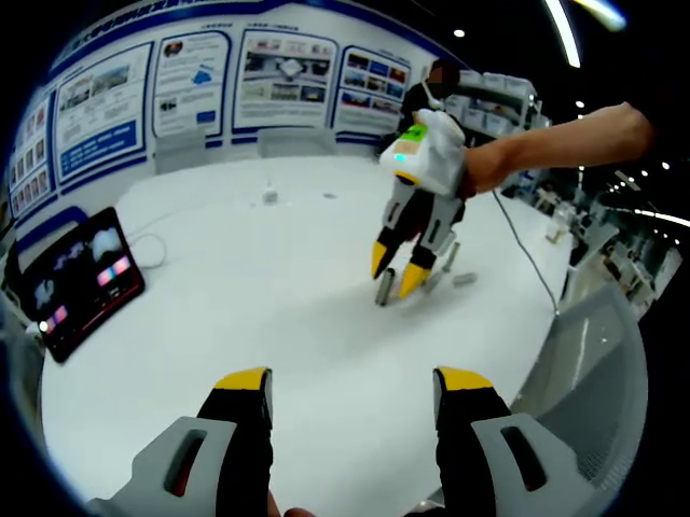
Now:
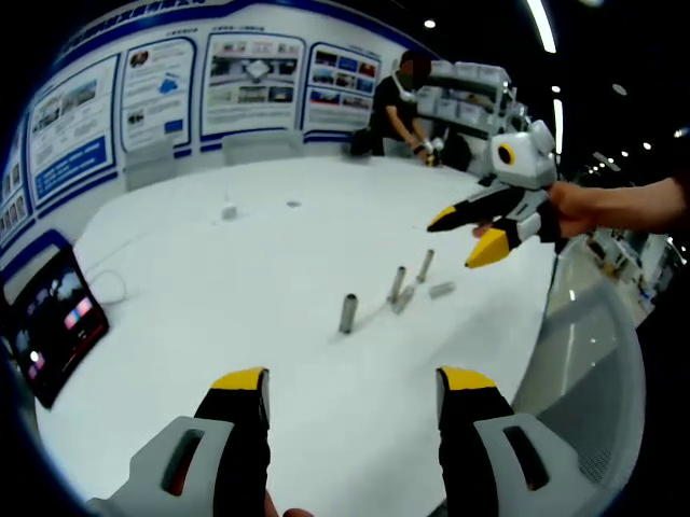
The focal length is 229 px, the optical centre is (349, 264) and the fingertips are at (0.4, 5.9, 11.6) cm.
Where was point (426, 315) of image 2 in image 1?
[450, 299]
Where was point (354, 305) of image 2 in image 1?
[391, 280]
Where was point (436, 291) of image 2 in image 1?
[458, 280]
